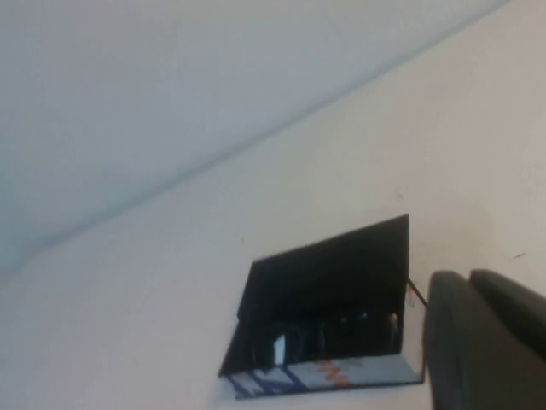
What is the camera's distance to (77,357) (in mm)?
676

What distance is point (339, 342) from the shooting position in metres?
0.372

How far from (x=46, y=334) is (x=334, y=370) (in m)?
0.568

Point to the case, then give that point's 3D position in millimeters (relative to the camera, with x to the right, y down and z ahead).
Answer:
[328, 273], at (53, 53, 428)

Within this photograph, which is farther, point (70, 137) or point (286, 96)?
point (70, 137)

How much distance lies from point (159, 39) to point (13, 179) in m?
0.423

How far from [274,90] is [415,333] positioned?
1.690ft

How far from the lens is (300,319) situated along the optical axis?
41.0cm

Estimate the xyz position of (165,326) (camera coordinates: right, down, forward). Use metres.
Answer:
(-0.117, 0.135, 0.601)

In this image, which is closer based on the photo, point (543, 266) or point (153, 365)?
point (543, 266)

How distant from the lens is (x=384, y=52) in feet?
2.412

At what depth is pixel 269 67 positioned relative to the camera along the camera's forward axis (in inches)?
30.21

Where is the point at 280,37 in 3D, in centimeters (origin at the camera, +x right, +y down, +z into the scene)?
(2.1, -24.7, 73.3)

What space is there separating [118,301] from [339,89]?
1.473ft

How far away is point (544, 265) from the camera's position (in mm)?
365

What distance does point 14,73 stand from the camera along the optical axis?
31.72 inches

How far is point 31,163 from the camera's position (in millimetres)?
933

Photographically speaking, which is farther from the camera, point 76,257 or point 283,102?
point 76,257

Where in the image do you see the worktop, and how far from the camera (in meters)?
[154, 283], 0.699 meters

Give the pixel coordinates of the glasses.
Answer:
[328, 337]
